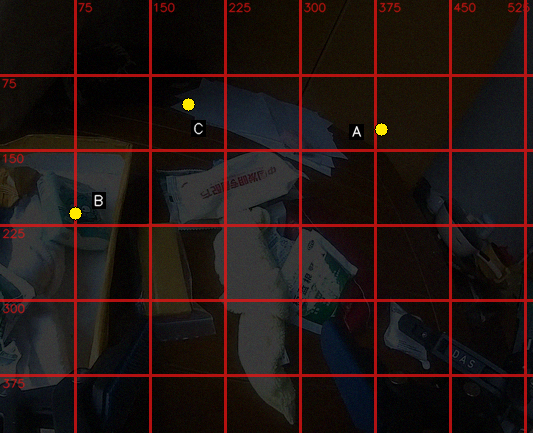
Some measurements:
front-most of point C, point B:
point B
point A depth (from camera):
0.690 meters
